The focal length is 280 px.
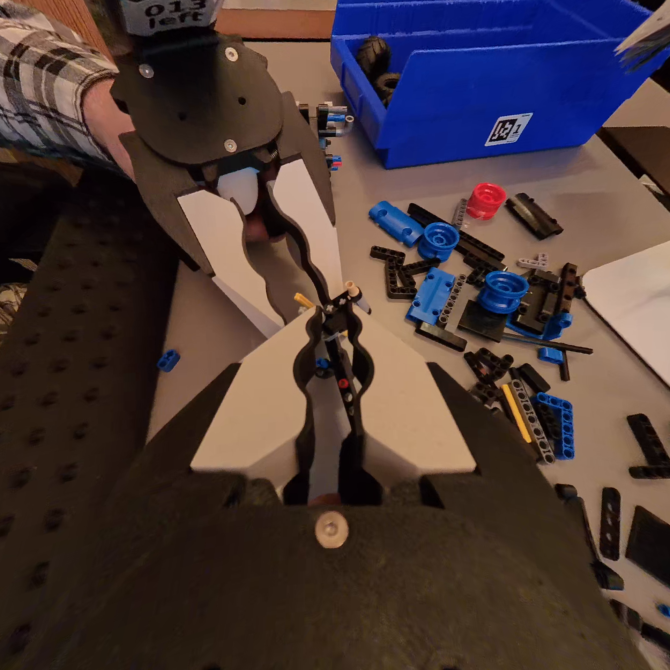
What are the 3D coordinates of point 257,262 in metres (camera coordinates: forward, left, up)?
(0.250, 0.069, 0.065)

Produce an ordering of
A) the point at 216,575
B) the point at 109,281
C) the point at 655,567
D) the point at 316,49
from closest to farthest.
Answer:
the point at 216,575, the point at 655,567, the point at 109,281, the point at 316,49

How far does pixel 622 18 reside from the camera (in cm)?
29.9

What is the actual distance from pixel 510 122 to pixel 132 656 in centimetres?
42.9

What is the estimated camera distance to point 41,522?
5.59 inches

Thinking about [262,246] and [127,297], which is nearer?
[127,297]

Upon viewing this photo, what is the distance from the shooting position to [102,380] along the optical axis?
0.581 feet

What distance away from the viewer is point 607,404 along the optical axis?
20.1cm

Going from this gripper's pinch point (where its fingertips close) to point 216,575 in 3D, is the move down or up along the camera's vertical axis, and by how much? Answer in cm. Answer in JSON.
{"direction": "down", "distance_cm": 5.2}

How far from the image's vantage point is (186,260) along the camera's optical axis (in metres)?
0.235

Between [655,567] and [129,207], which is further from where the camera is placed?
[129,207]

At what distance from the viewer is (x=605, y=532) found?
0.532 ft

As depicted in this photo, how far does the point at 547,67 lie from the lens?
0.830 ft

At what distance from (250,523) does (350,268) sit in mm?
223

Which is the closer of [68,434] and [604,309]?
[68,434]

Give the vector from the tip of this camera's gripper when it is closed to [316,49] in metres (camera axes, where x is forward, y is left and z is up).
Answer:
(0.302, 0.031, 0.448)

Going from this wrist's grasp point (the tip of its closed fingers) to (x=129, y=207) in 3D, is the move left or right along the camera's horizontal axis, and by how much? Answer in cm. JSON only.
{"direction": "left", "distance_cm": 18.0}

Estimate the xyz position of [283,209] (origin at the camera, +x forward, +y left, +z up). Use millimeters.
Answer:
(156, 29, 70)

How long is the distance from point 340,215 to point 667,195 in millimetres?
373

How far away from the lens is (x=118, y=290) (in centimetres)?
20.7

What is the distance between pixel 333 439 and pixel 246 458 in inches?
5.03

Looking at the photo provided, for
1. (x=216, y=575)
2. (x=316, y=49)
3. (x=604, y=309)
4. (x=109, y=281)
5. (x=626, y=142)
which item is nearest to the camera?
(x=216, y=575)

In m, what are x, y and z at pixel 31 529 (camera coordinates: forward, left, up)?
(0.140, 0.152, -0.097)

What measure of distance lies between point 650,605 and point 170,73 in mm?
361

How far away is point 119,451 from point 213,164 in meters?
0.168

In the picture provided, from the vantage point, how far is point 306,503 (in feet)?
0.549

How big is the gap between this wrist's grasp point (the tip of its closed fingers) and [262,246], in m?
0.142
